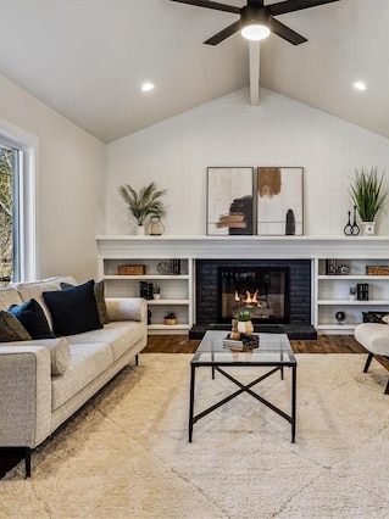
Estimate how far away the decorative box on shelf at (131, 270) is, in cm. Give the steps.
Endpoints: (117, 269), (146, 269)
Actual size ≈ 40.3 cm
Size in pixels = 146 - 117 = 29 px
Focal length ≈ 430 px
Distance from the camera = focal length * actual size / size in pixels = 430 * 40.3 / 29 = 597.6 cm
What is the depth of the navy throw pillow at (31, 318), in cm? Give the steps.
Endpoints: (20, 303), (50, 338)
Actual size ≈ 32.1 cm
Size in pixels = sqrt((50 - 20)^2 + (338 - 303)^2) = 46 px
Distance from the camera = focal length * actual size / size in pixels = 430 * 32.1 / 46 = 300.1 cm
